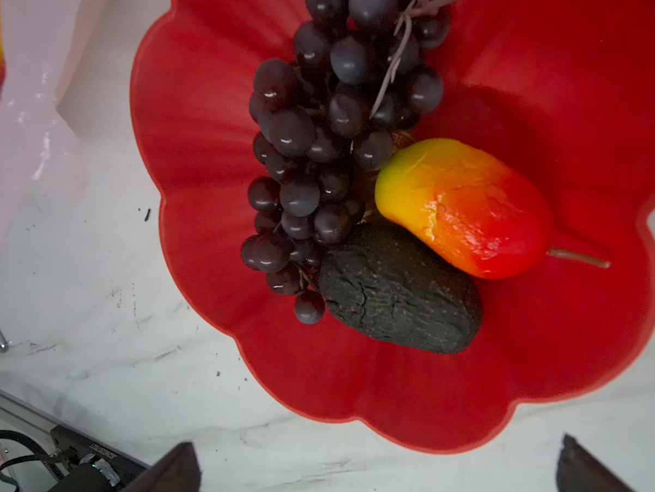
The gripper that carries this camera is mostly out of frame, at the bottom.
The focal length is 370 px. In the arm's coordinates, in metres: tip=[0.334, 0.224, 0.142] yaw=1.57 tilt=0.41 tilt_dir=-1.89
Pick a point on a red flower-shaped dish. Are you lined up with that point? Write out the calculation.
Red flower-shaped dish: pixel (571, 62)
Going straight down, the gripper lands at: (439, 313)
Error right in the picture ≈ 0.040 m
Error up in the picture ≈ 0.096 m
Picture right, in the arm's axes = (cos(yaw), sin(yaw)) = (cos(1.57), sin(1.57)) = (0.001, 1.000)
Picture up, in the arm's axes = (-sin(yaw), cos(yaw)) = (-1.000, 0.001)
Move = error right × picture right + error up × picture up = 0.040 × (0.001, 1.000) + 0.096 × (-1.000, 0.001) = (-0.096, 0.040) m
New position = tip + move = (0.334, 0.224) + (-0.096, 0.040) = (0.238, 0.264) m
Distance to move = √((-0.096)² + 0.040²) = 0.104 m
Lined up (within 0.02 m)? 0.104 ≥ 0.02, so no
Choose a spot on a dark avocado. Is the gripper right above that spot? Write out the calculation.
Dark avocado: pixel (396, 294)
Going straight down, the gripper lands at: (439, 313)
Error right in the picture ≈ -0.019 m
Error up in the picture ≈ 0.007 m
Picture right, in the arm's axes = (cos(yaw), sin(yaw)) = (cos(1.57), sin(1.57)) = (0.001, 1.000)
Picture up, in the arm's axes = (-sin(yaw), cos(yaw)) = (-1.000, 0.001)
Move = error right × picture right + error up × picture up = -0.019 × (0.001, 1.000) + 0.007 × (-1.000, 0.001) = (-0.007, -0.019) m
New position = tip + move = (0.334, 0.224) + (-0.007, -0.019) = (0.327, 0.205) m
Distance to move = √((-0.007)² + (-0.019)²) = 0.02025 m
Lined up (within 0.02 m)? 0.02025 ≥ 0.02, so no
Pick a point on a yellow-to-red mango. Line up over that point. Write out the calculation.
Yellow-to-red mango: pixel (448, 192)
Going straight down, the gripper lands at: (439, 313)
Error right in the picture ≈ 0.001 m
Error up in the picture ≈ 0.052 m
Picture right, in the arm's axes = (cos(yaw), sin(yaw)) = (cos(1.57), sin(1.57)) = (0.001, 1.000)
Picture up, in the arm's axes = (-sin(yaw), cos(yaw)) = (-1.000, 0.001)
Move = error right × picture right + error up × picture up = 0.001 × (0.001, 1.000) + 0.052 × (-1.000, 0.001) = (-0.052, 0.001) m
New position = tip + move = (0.334, 0.224) + (-0.052, 0.001) = (0.282, 0.225) m
Distance to move = √((-0.052)² + 0.001²) = 0.052 m
Lined up already (within 0.02 m)? 0.052 ≥ 0.02, so no
